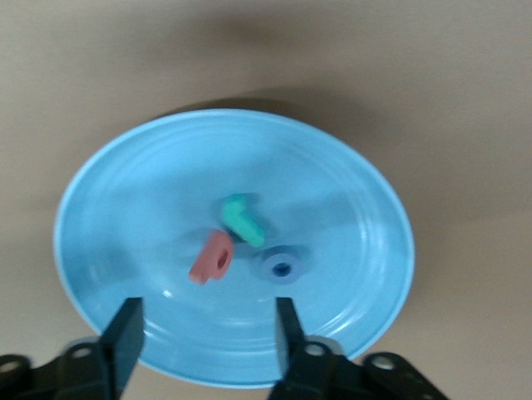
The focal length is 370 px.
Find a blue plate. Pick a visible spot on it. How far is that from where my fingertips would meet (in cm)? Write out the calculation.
Where the fingertips would meet: pixel (209, 315), depth ≈ 16.4 cm
Blue plate: pixel (139, 212), depth ≈ 20.7 cm
Ahead = object depth − fingertip depth = 20.7 − 16.4 = 4.3 cm
Right of the fingertips ≈ -4.2 cm
Down from the fingertips ≈ -4.2 cm
Distance = √(ahead² + right² + down²) = √(4.3² + (-4.2)² + (-4.2)²) = 7.3 cm
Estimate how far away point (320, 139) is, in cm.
16.7
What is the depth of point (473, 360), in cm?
25.5
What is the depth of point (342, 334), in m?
0.23
